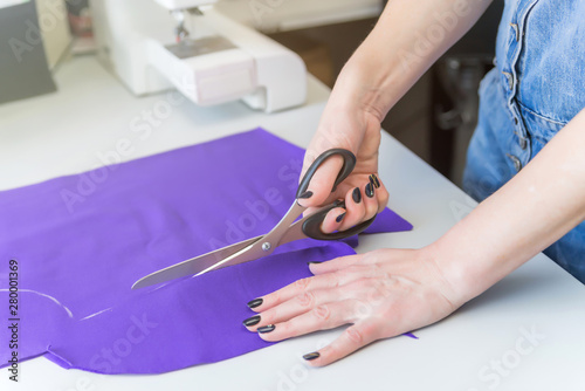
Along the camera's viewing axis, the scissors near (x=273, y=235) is 0.860 metres out.
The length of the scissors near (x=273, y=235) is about 0.210 metres.
